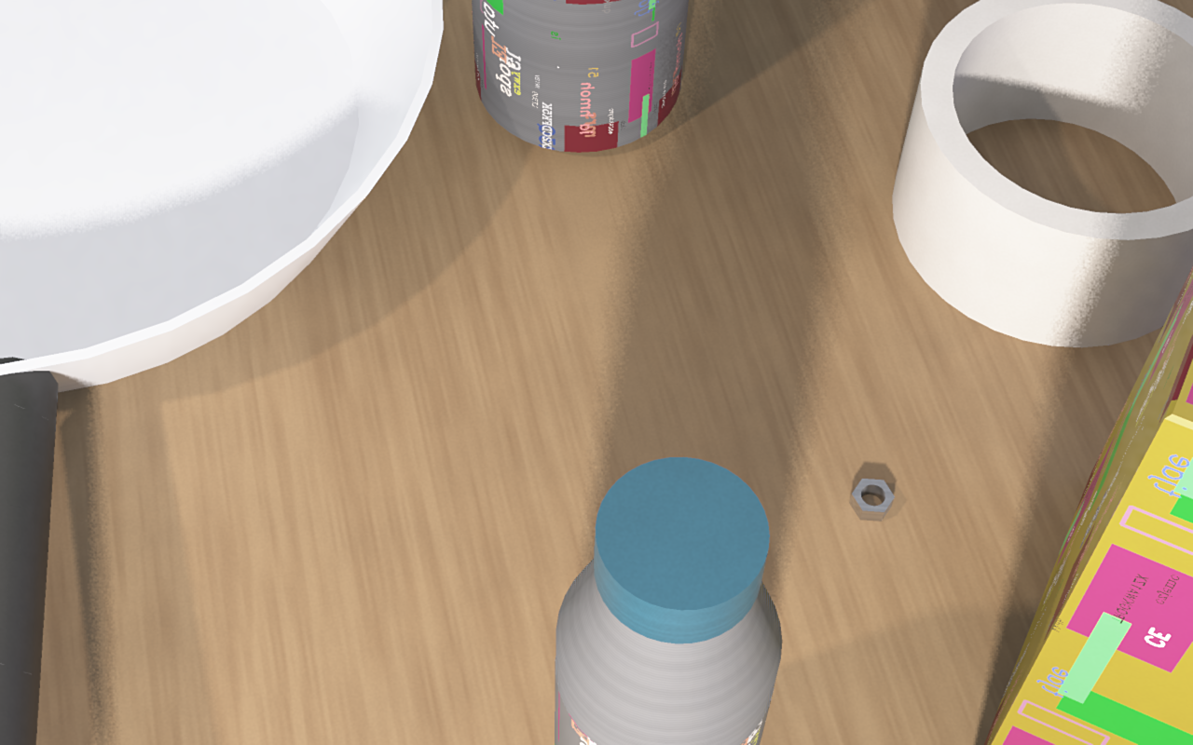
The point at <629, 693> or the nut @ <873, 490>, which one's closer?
The point at <629, 693>.
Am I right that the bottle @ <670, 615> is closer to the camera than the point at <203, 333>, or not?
Yes.
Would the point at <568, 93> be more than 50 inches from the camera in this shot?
No.
